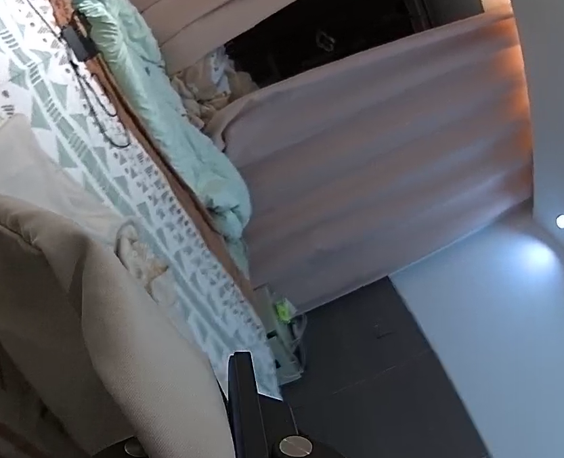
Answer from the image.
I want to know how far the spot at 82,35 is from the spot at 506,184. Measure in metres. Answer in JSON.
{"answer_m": 2.41}
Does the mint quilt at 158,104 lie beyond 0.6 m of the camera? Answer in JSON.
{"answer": true}
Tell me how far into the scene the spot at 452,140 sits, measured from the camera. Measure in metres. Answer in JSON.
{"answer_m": 2.13}
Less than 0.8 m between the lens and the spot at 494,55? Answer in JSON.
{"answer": false}
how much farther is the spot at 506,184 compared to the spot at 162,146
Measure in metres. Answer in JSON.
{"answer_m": 1.07}
